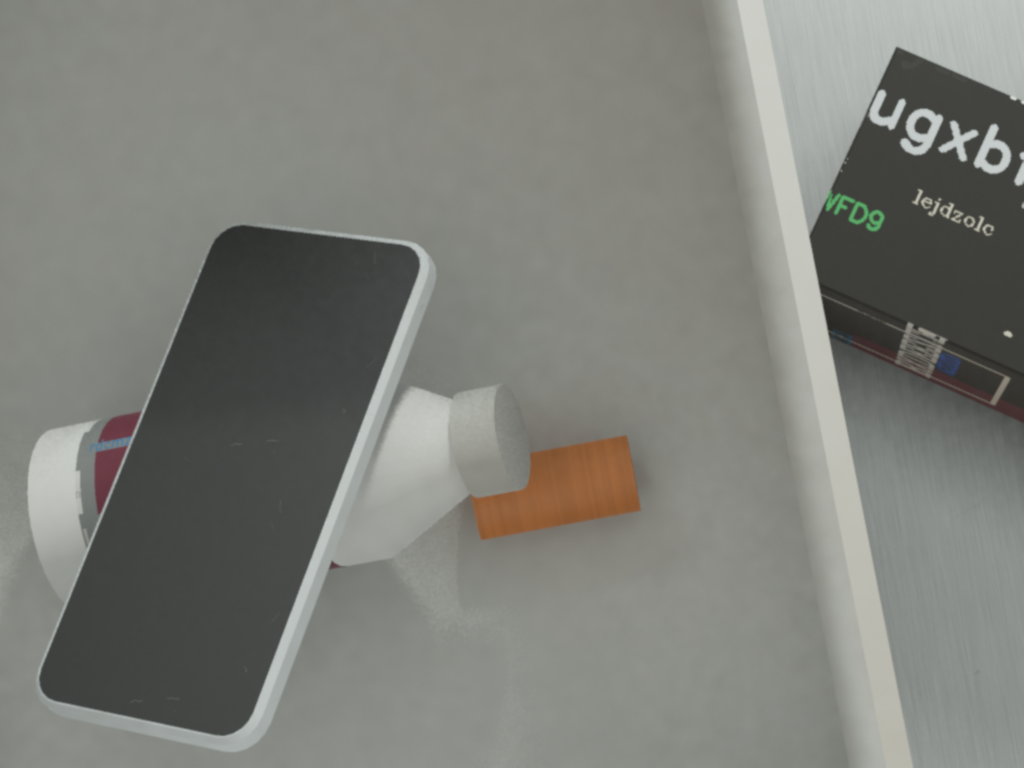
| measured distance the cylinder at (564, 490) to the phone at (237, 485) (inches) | 4.1 |
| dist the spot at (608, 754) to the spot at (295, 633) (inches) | 5.2 |
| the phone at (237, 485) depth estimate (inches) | 36.2 |
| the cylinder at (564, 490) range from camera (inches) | 38.3 |
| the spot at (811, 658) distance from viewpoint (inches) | 38.7 |
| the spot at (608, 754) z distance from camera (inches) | 38.7 |
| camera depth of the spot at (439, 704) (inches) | 38.9 |
